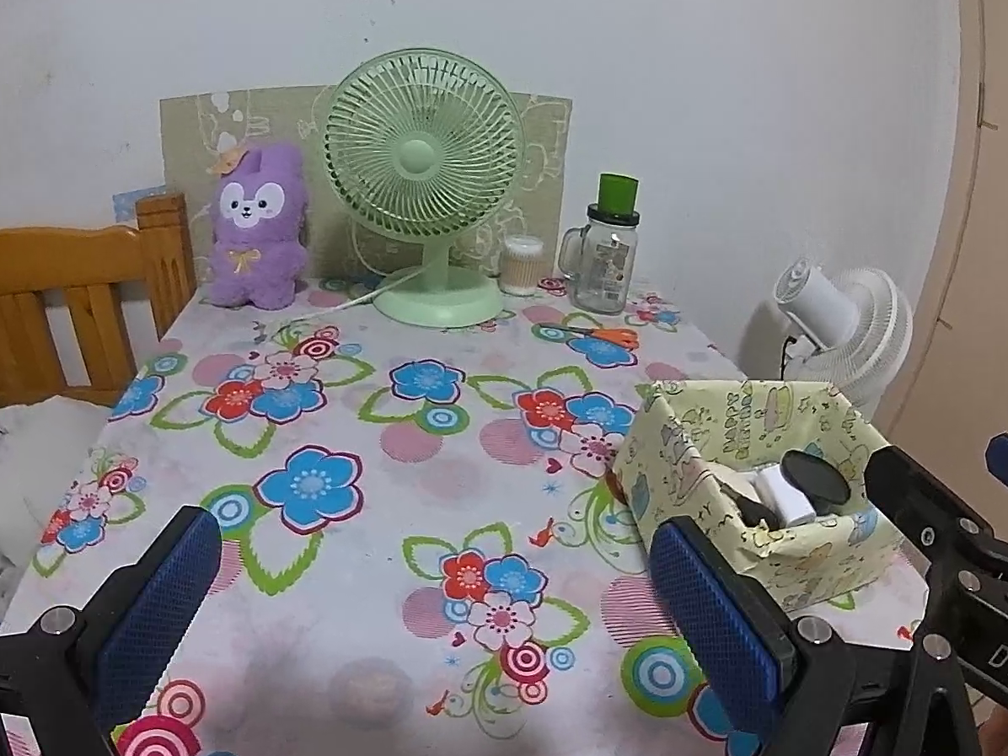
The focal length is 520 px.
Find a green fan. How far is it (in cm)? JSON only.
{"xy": [424, 130], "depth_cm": 47.8}
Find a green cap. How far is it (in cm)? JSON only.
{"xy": [616, 186], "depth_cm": 61.1}
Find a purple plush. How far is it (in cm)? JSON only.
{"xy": [260, 201], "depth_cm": 62.4}
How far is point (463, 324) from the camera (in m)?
0.636
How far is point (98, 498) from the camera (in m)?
0.347
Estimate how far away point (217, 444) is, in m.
0.420
